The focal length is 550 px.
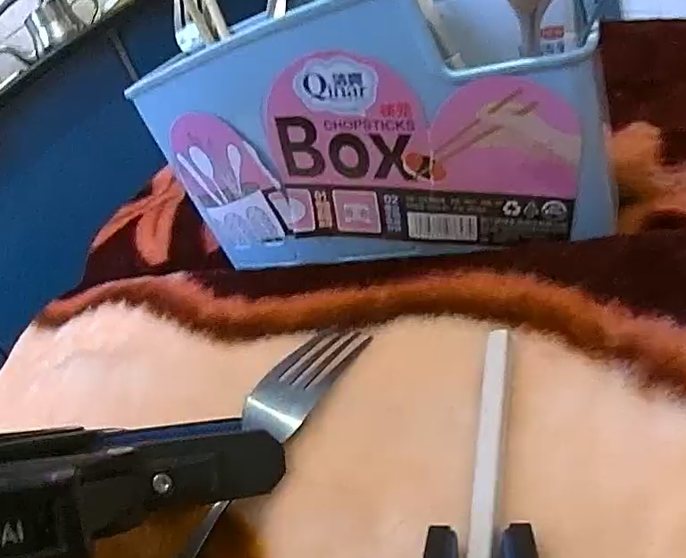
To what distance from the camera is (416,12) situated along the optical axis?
6.05 inches

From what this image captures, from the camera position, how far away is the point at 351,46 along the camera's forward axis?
169 mm

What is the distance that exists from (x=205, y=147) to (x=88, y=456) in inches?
5.80

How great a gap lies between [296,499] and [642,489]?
0.094 metres

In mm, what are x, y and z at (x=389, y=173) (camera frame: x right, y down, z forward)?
(16, -38, 197)

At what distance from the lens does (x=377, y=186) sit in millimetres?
203

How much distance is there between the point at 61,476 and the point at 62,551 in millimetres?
15

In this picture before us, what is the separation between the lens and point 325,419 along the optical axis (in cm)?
16.4

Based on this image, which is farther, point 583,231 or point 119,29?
point 119,29

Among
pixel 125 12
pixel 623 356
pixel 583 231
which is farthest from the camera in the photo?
pixel 125 12

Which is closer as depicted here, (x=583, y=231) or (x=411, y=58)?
(x=411, y=58)

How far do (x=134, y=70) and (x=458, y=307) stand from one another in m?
0.715

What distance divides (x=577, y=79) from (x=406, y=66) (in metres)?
0.053

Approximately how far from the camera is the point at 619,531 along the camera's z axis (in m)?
0.099

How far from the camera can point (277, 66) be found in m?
0.184

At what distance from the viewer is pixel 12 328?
70.3 cm

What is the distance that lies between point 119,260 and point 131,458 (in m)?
0.304

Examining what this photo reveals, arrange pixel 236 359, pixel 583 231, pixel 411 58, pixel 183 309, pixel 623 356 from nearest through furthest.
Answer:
pixel 623 356 < pixel 411 58 < pixel 583 231 < pixel 236 359 < pixel 183 309

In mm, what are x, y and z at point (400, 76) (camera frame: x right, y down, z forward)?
(15, -66, 170)

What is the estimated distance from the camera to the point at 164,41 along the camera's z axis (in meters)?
0.725

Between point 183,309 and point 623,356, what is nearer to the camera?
point 623,356

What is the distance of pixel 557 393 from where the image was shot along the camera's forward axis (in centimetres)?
13.5

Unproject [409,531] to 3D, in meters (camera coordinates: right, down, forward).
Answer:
(0.015, 0.061, 0.123)
